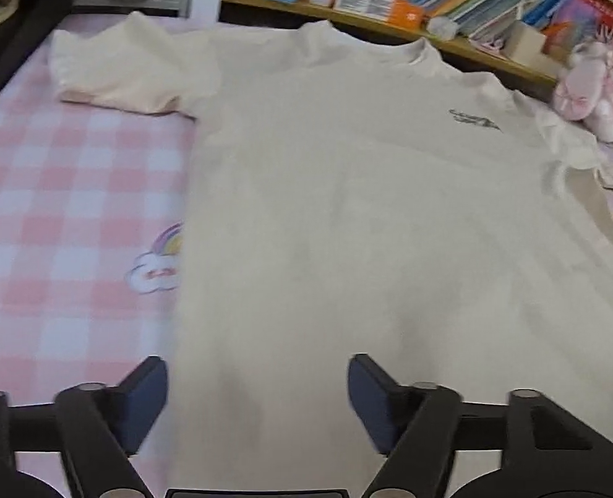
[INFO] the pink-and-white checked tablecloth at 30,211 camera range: 261 millimetres
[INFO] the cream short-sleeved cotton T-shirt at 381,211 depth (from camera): 358 millimetres
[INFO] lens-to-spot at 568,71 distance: 701 millimetres
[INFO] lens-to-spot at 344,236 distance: 323 millimetres
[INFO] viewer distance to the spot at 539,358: 293 millimetres
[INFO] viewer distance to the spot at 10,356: 192 millimetres
